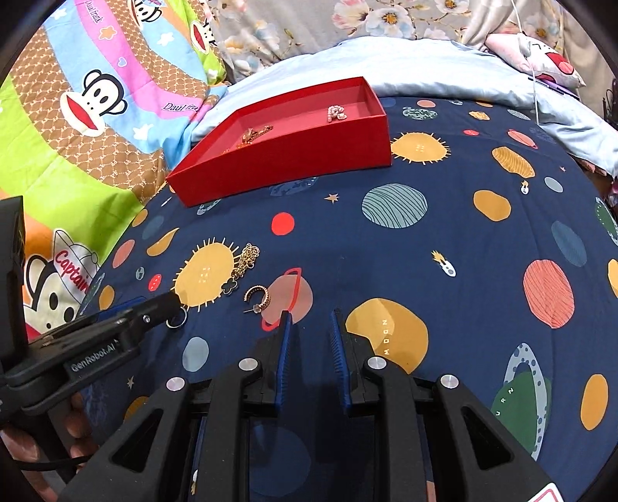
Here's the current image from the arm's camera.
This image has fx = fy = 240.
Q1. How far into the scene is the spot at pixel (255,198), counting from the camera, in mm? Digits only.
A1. 224

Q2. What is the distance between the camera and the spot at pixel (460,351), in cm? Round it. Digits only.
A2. 10

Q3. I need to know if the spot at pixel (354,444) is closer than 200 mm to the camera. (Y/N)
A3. Y

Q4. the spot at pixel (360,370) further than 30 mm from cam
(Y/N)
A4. Y

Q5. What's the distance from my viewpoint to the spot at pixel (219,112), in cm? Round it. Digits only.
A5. 46

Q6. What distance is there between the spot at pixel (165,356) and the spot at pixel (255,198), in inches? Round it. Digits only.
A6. 6

